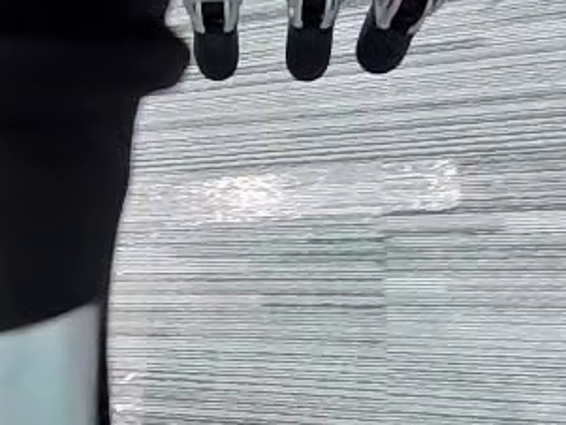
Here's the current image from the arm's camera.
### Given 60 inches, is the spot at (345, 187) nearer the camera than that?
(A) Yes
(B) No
A

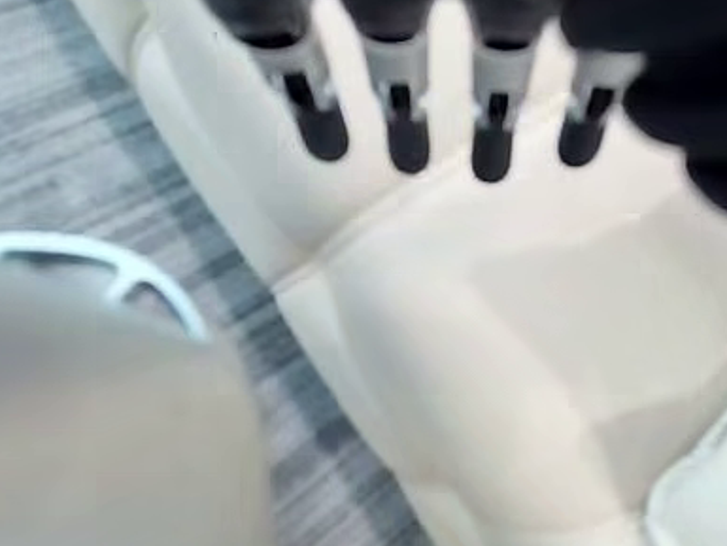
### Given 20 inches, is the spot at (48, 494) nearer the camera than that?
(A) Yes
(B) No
A

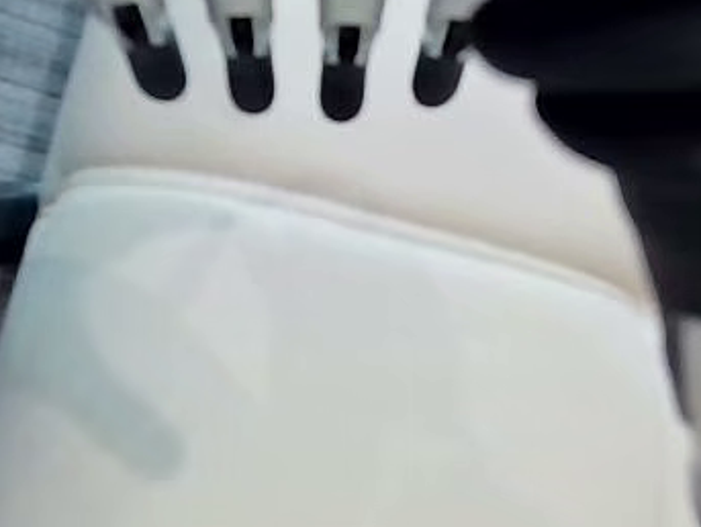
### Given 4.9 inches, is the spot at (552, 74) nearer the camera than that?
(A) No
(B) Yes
B

